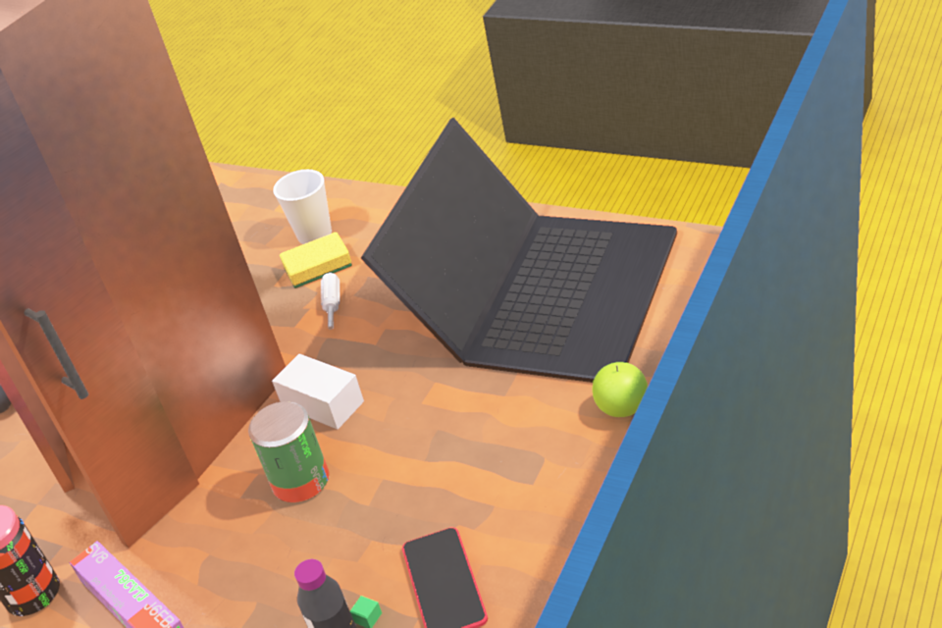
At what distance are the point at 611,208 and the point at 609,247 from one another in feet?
4.232

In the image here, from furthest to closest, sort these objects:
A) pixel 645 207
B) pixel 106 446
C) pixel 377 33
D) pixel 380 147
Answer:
pixel 377 33, pixel 380 147, pixel 645 207, pixel 106 446

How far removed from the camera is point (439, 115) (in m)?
3.523

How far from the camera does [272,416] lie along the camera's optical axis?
1488 millimetres

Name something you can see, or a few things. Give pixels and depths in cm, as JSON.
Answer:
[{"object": "phone", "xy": [444, 581], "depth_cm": 138.4}, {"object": "laptop", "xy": [514, 270], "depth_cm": 177.5}]

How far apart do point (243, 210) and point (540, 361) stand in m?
0.668

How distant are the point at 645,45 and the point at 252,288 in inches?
64.79

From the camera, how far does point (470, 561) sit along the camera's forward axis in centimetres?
140.9

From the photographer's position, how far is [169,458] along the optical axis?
1.520 meters

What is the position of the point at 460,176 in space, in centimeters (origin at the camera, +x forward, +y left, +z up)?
(176.6, 1.5, 19.7)

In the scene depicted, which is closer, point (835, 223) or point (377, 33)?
point (835, 223)

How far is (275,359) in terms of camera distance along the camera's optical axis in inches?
65.96

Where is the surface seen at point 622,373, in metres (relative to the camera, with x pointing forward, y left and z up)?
(1.505, -0.185, -0.072)

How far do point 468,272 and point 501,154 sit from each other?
1.646 metres

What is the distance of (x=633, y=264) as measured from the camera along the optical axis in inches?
68.44

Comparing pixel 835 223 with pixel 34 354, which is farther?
pixel 835 223

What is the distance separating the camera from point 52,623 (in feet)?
4.752

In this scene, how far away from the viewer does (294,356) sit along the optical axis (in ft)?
5.694
